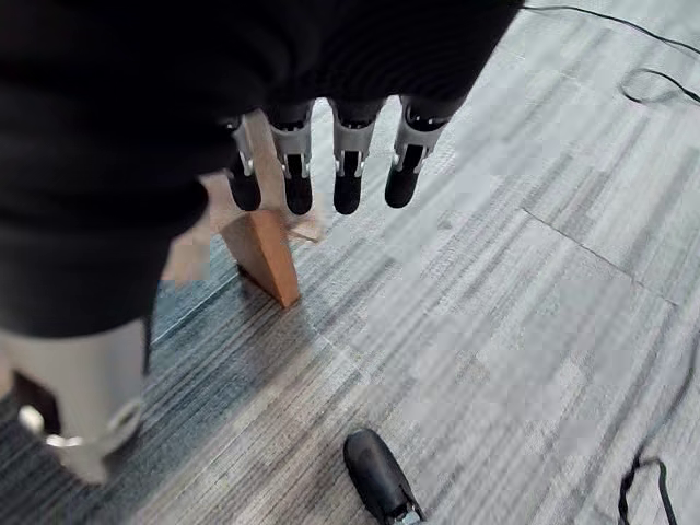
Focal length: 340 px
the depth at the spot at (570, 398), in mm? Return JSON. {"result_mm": 575}
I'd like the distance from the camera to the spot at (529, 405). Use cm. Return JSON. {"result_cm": 57.2}
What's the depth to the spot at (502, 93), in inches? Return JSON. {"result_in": 36.1}
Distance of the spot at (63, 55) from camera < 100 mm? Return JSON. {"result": true}
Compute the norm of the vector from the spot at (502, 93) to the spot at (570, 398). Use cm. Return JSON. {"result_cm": 78.0}
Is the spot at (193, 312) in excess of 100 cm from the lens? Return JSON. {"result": false}
